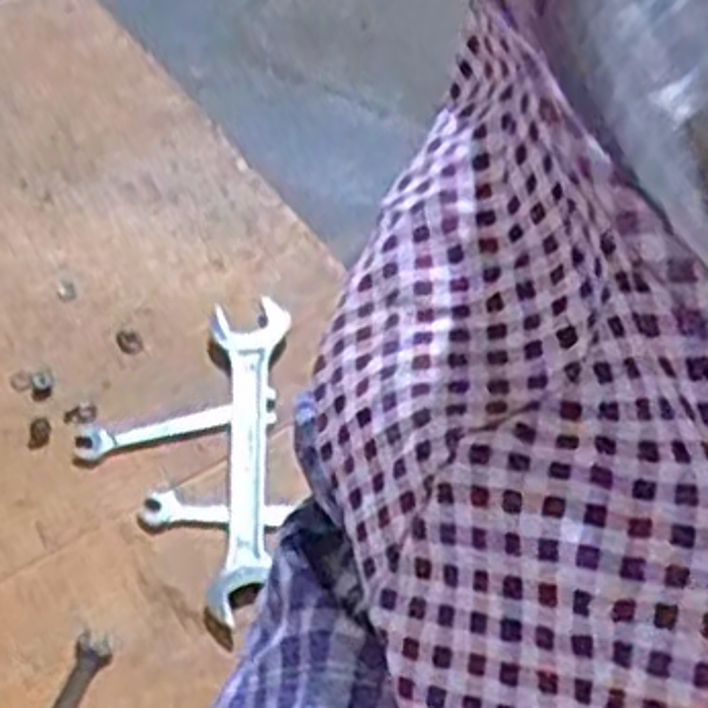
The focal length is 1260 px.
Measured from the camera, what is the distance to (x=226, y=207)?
1.148 m

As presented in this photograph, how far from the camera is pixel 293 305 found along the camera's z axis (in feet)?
3.527

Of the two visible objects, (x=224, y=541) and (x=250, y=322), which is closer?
(x=224, y=541)

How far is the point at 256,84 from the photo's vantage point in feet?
4.134

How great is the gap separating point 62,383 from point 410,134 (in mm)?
467

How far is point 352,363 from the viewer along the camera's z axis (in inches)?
11.27

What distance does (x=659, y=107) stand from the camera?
0.739 feet

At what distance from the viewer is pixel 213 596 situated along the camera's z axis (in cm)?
89.0

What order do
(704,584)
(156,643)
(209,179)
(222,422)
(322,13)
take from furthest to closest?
(322,13)
(209,179)
(222,422)
(156,643)
(704,584)

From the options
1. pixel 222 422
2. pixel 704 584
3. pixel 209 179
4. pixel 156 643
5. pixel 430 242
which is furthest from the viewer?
pixel 209 179

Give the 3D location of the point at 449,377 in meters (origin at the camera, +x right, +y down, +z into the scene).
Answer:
(0.020, 0.005, 0.265)

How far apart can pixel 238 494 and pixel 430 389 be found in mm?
693

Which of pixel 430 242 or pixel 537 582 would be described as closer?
pixel 537 582

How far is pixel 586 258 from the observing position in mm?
254

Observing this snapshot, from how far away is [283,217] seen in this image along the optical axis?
1153mm

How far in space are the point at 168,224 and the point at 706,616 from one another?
0.970 meters

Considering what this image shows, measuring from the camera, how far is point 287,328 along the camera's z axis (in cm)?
104.2

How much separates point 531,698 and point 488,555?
2.8 centimetres

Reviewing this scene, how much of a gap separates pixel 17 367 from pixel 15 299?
2.78 inches

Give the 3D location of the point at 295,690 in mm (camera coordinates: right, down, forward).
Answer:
(-13, 76, 282)

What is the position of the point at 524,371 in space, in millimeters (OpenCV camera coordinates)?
(34, 4, 260)

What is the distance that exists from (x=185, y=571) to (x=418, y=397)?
669mm

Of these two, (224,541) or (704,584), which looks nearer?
(704,584)
